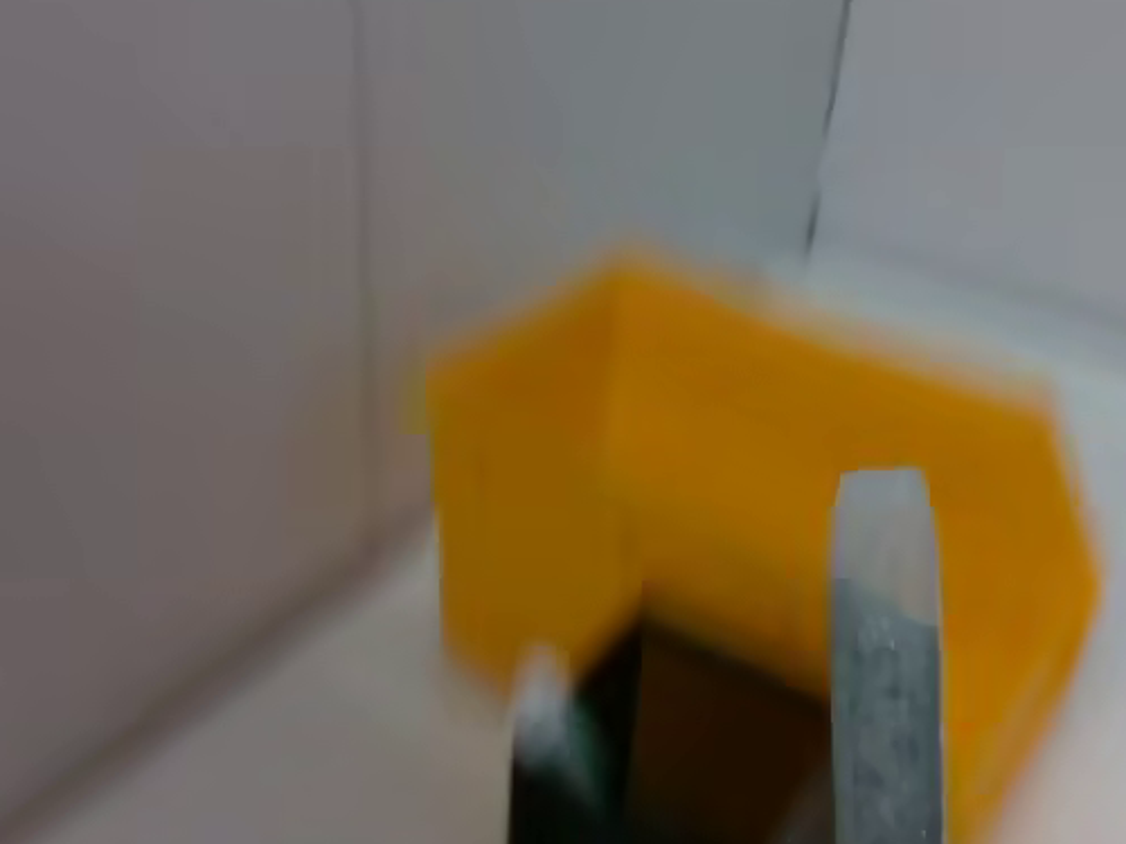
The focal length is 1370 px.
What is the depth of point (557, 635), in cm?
49.6
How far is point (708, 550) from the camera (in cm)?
43.1
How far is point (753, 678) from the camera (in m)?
0.370
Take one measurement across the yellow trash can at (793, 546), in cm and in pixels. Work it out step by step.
Actual span ≈ 24.1 cm
Endpoints: (431, 410), (1078, 653)
Apparent span = sqrt((1078 - 431)^2 + (653 - 410)^2) = 691 px
